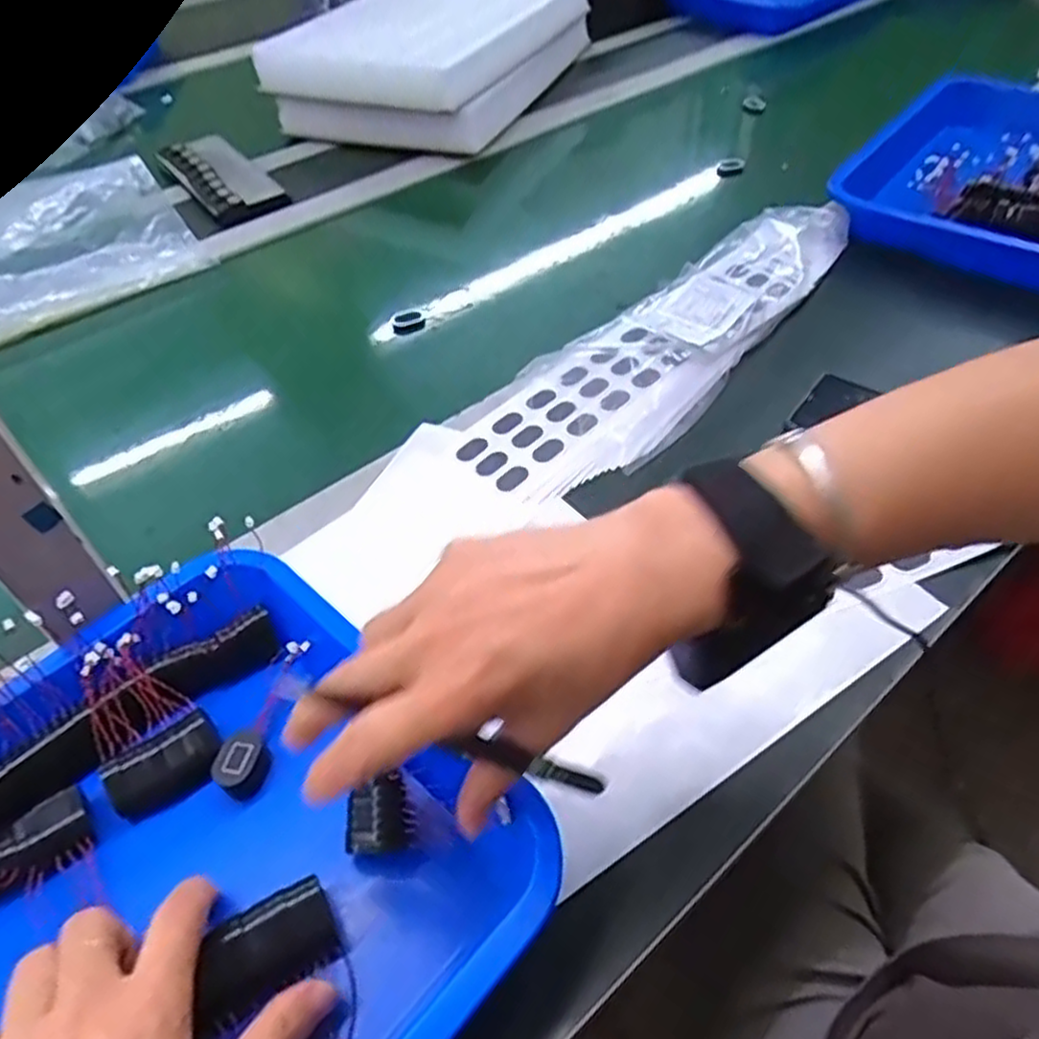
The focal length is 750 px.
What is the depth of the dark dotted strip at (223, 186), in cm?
84.2
